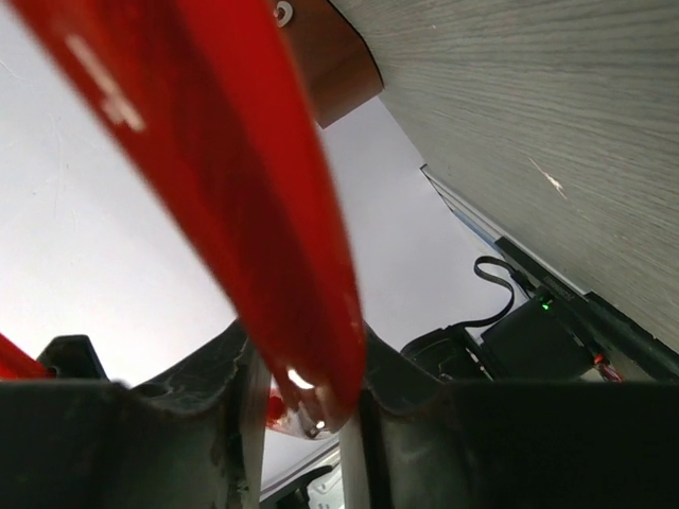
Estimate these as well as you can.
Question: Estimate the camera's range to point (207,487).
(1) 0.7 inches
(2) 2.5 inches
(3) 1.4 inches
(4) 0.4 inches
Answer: 2

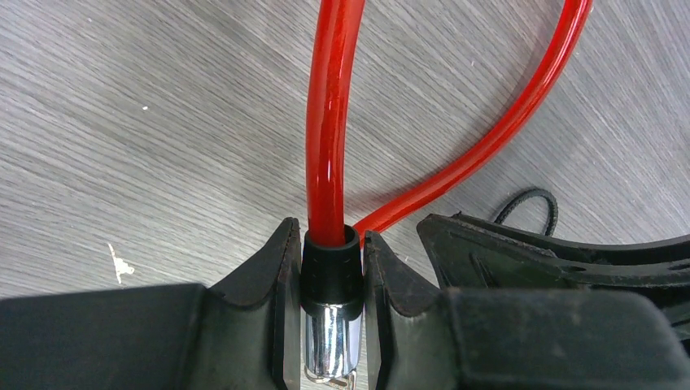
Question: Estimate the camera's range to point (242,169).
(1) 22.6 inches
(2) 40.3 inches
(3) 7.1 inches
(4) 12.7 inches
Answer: 3

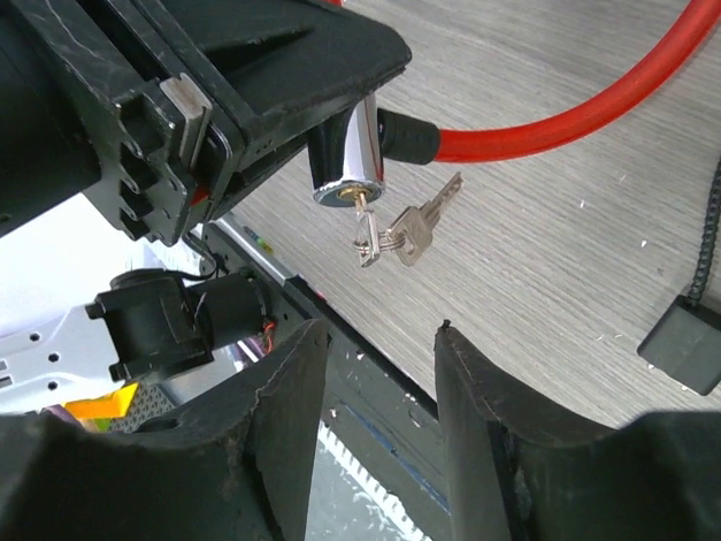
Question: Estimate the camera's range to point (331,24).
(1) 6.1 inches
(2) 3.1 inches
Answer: 1

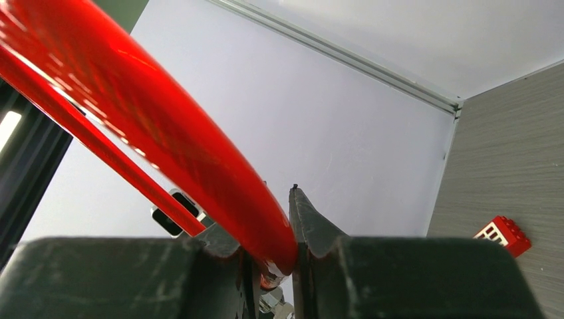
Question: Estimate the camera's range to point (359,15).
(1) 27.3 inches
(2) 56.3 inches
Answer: 1

